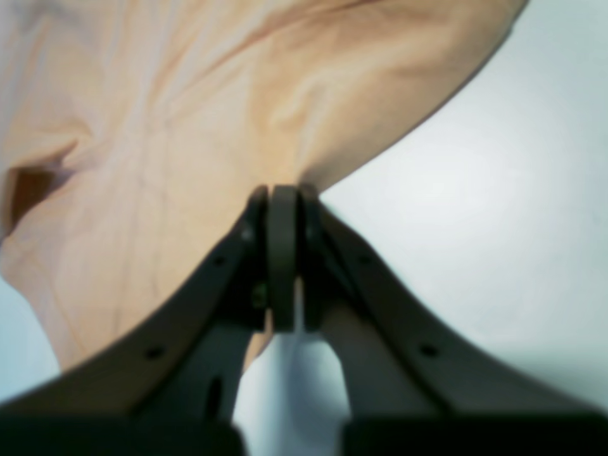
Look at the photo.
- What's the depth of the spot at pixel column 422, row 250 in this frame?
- Maybe 12.4 cm.
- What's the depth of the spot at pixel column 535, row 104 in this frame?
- Maybe 11.6 cm.
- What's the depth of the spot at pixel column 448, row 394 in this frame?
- Maybe 5.0 cm.
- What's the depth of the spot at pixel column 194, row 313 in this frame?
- Maybe 6.7 cm.
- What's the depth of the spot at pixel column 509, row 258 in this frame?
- Maybe 11.4 cm.
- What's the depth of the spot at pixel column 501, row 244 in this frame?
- Maybe 11.6 cm.
